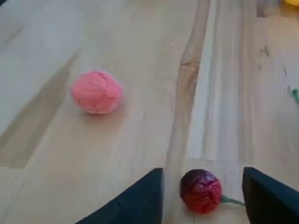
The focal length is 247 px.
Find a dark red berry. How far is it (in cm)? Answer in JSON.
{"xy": [201, 191], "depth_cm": 11.6}
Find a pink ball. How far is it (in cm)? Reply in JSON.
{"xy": [96, 91], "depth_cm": 14.8}
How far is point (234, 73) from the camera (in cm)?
18.1
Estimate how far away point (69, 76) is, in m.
0.192
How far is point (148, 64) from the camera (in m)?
0.194
